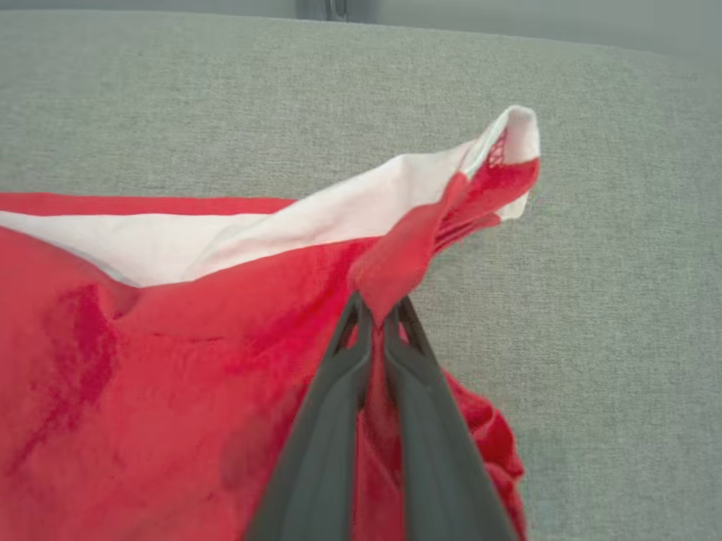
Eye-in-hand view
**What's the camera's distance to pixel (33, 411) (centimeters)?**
~14.9 centimeters

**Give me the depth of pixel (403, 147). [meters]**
~0.200 meters

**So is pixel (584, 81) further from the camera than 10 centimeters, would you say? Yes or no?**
yes

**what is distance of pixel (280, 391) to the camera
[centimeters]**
~15.2 centimeters

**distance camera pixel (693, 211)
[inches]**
~8.1 inches

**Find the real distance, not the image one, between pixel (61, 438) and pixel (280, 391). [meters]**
~0.092 meters

